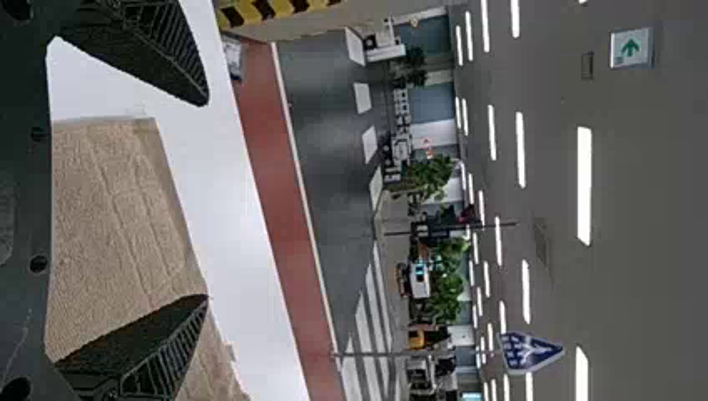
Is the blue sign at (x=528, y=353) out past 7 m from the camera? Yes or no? No
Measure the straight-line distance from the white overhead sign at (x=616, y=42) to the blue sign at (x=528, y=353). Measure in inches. 96.8 in
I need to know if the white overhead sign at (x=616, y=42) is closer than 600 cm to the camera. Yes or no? Yes
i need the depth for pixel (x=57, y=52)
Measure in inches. 10.2 in
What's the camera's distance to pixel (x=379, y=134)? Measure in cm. 943.5 cm
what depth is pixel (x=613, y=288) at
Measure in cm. 344.6 cm
